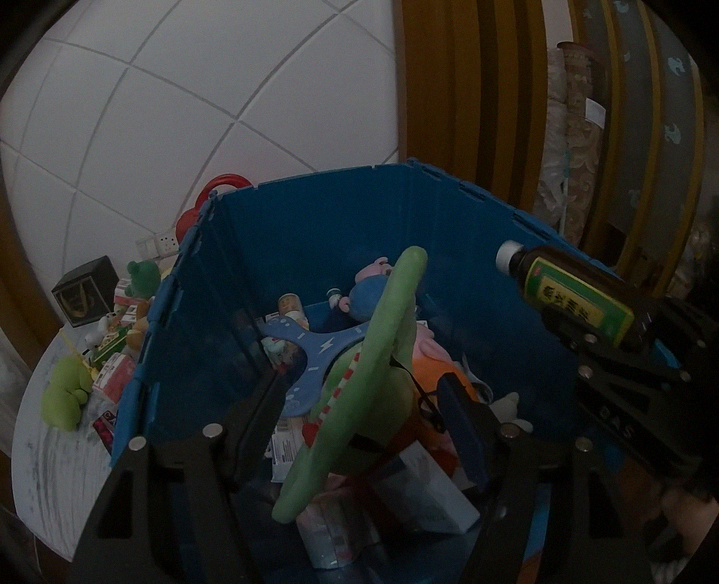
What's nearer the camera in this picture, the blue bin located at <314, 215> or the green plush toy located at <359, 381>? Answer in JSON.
{"result": "green plush toy"}
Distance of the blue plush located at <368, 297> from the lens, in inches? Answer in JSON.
{"result_in": 18.4}
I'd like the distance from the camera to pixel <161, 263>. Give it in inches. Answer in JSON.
{"result_in": 27.6}
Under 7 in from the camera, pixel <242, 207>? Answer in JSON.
{"result": false}
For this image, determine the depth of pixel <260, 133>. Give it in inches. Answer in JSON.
{"result_in": 23.1}
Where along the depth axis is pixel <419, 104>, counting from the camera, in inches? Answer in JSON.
{"result_in": 21.1}
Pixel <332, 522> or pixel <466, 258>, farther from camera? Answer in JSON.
{"result": "pixel <466, 258>"}
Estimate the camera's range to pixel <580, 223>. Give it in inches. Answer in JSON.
{"result_in": 30.6}
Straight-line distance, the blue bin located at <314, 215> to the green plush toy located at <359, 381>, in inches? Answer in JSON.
{"result_in": 17.5}
